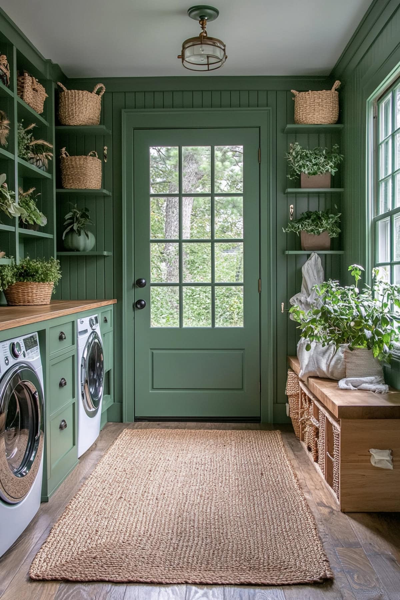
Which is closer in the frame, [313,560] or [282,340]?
[313,560]

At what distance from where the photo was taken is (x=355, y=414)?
2289 millimetres

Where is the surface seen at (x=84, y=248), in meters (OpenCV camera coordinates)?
(-0.87, -0.39, 3.71)

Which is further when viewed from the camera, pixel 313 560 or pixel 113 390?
pixel 113 390

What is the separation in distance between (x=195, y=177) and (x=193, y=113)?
48cm

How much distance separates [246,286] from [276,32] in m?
1.74

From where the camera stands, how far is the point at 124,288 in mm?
3861

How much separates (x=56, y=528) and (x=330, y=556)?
1148mm

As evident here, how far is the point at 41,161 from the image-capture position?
3482 mm

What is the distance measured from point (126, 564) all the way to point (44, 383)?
2.98 feet

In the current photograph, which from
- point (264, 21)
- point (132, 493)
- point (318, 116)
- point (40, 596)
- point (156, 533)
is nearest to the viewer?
point (40, 596)

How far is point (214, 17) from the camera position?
2.89 metres

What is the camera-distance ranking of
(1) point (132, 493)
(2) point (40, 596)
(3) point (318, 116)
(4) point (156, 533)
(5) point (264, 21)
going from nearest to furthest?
(2) point (40, 596) → (4) point (156, 533) → (1) point (132, 493) → (5) point (264, 21) → (3) point (318, 116)

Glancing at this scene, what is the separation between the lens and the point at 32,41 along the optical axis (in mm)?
3227

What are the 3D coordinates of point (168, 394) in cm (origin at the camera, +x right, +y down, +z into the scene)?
(-25, 74, 385)

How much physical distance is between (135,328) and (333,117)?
2.17 metres

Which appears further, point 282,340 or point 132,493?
point 282,340

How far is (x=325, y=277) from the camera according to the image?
12.4 feet

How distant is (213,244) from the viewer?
12.5ft

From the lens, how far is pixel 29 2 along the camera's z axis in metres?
2.75

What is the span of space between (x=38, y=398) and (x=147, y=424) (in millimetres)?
1712

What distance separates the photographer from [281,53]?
11.2ft

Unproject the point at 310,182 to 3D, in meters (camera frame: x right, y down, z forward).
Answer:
(0.82, -0.87, 3.68)
